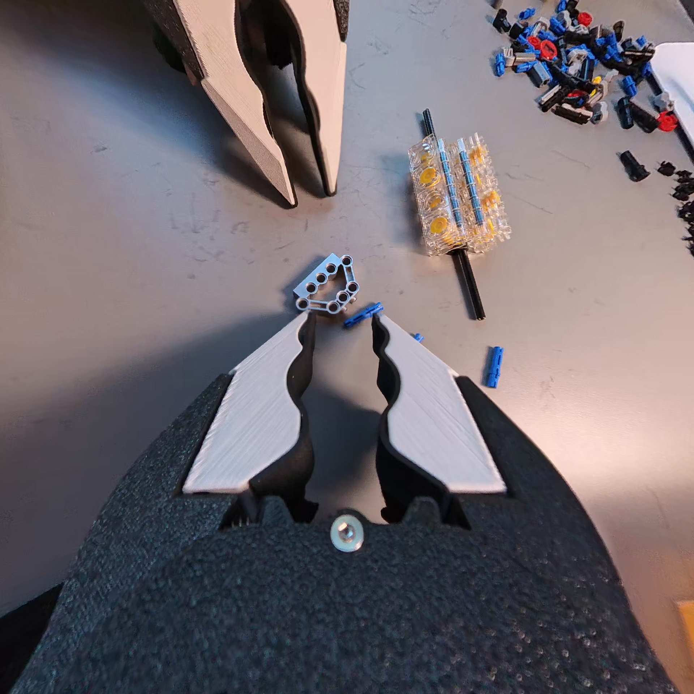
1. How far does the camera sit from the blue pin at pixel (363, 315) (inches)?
approximately 6.3 in
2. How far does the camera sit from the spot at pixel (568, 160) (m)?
approximately 0.208 m
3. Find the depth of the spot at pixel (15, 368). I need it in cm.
approximately 14.0 cm
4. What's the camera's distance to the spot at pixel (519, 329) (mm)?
approximately 173 mm
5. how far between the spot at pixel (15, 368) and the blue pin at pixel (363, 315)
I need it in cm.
approximately 17.2 cm
